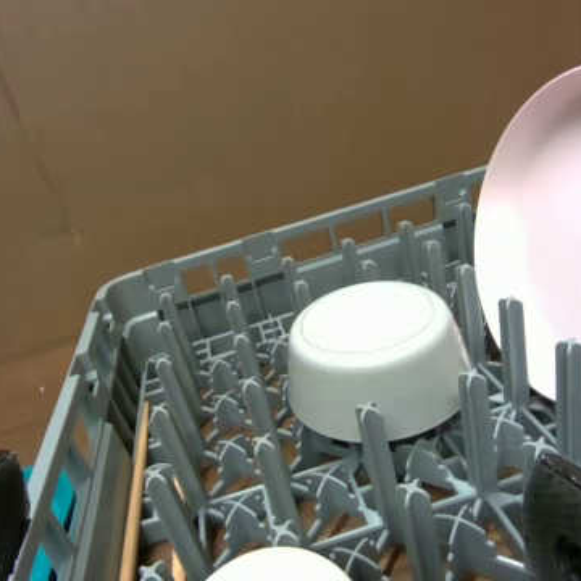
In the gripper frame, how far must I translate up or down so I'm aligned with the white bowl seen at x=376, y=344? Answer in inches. 2.9 inches down
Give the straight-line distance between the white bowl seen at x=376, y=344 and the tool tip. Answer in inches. about 7.8 inches
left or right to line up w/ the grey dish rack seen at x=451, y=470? right
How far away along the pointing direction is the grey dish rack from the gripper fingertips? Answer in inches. about 6.3 inches
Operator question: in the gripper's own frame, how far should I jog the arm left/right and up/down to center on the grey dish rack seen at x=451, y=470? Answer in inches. 4.0 inches to the right / 5.9 inches down
